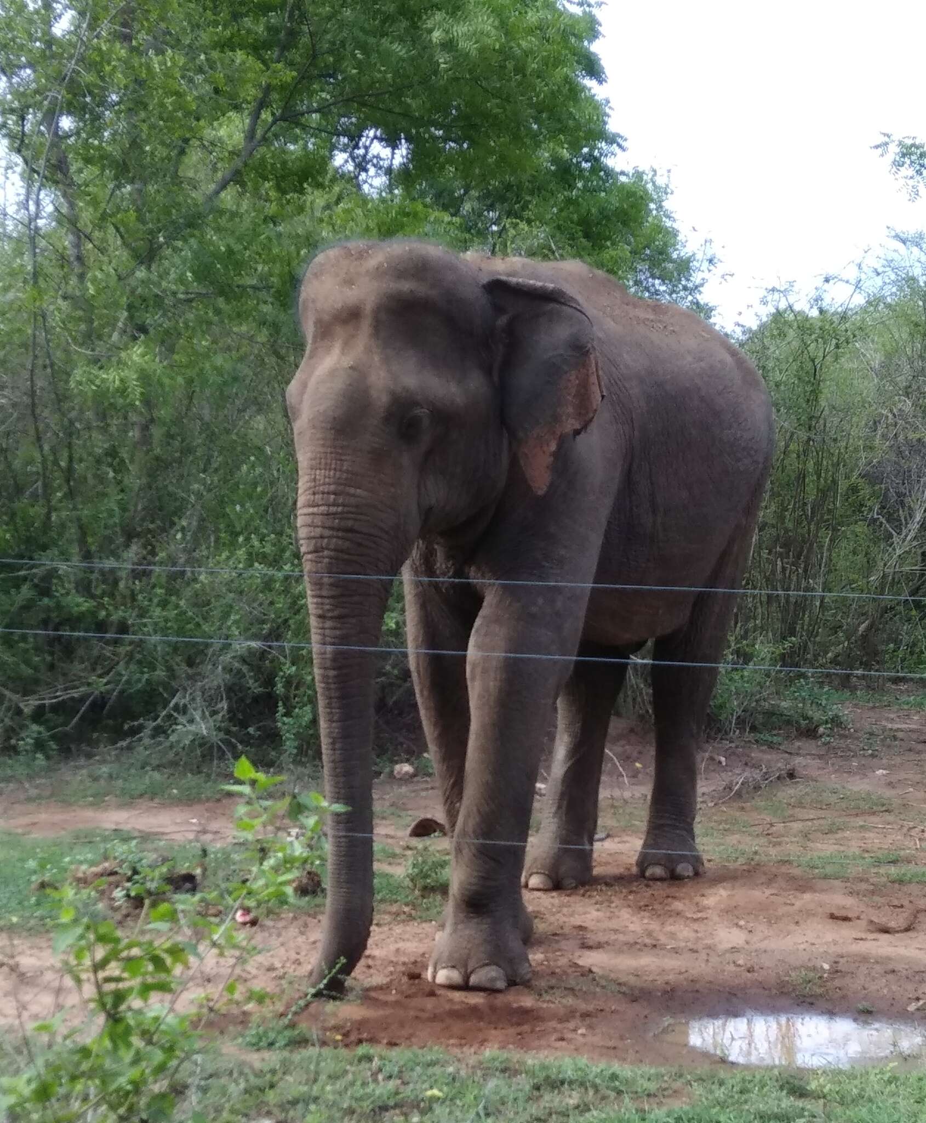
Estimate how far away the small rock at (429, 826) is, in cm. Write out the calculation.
Edge pixels: (408, 831), (445, 827)
True size ≈ 20.5 cm
Size in pixels = sqrt((445 - 408)^2 + (831 - 827)^2) = 37 px
Focal length ≈ 1430 px
Depth = focal length * true size / size in pixels = 1430 * 20.5 / 37 = 792.3 cm
